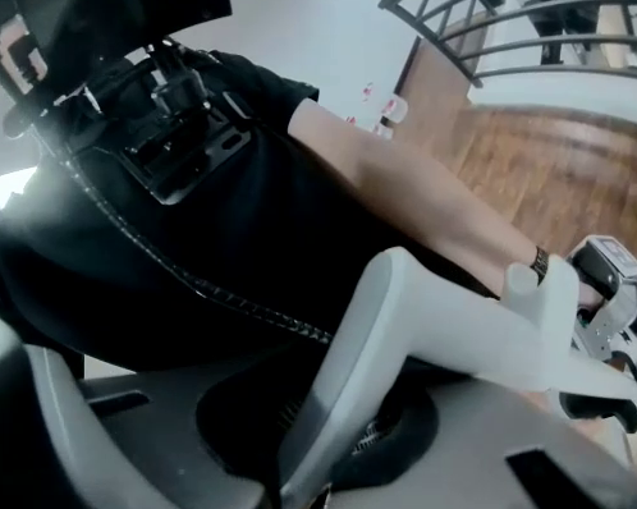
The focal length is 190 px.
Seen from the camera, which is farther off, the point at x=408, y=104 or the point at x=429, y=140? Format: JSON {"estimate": "point at x=408, y=104"}
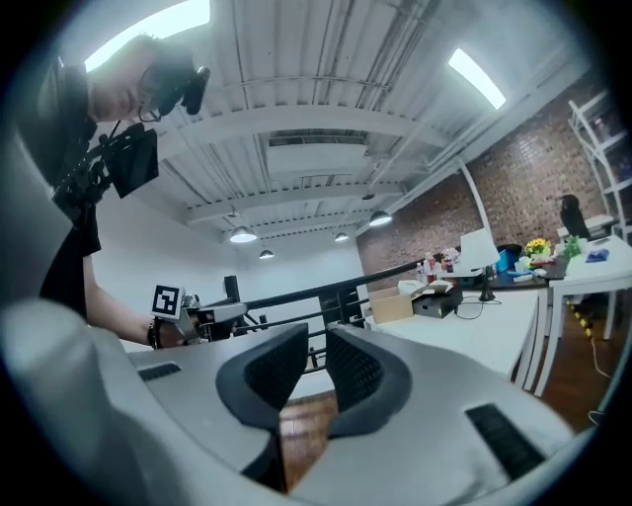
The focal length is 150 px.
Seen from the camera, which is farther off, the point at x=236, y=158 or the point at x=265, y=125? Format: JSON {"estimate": "point at x=236, y=158"}
